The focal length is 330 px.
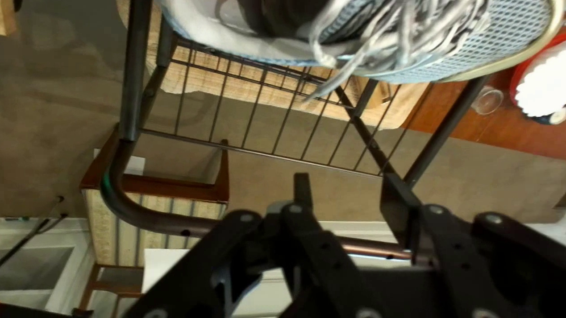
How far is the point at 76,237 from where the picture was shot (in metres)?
1.751

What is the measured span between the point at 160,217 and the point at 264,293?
141.1 centimetres

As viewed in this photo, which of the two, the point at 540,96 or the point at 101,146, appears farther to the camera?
the point at 101,146

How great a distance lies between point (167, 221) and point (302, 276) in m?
0.146

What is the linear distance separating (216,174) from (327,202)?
0.655 metres

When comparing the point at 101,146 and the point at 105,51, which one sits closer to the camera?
the point at 105,51

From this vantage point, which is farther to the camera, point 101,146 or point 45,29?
point 101,146

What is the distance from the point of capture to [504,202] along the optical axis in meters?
2.140

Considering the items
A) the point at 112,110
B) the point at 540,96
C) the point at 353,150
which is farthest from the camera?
the point at 353,150

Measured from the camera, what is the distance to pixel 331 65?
6.20 inches

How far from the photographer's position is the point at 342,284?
0.079 m

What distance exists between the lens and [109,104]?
1.412m

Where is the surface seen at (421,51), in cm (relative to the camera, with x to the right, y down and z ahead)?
(7.7, -6.0, 18.2)

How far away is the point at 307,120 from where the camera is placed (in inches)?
59.61

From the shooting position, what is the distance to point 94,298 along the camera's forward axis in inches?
55.14

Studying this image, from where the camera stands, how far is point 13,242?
162.7 cm

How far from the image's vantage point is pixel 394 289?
0.088m

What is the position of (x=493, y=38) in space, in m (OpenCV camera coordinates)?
(0.127, -0.073, 0.197)

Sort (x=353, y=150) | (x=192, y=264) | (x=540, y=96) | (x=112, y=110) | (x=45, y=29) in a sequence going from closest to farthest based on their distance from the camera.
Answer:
(x=192, y=264)
(x=540, y=96)
(x=45, y=29)
(x=112, y=110)
(x=353, y=150)

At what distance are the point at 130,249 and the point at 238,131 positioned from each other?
67.6 centimetres

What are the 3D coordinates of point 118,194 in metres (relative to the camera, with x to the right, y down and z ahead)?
(-0.115, 0.025, 0.229)

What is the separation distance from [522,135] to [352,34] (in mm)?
778

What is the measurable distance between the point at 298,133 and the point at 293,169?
21.6 cm
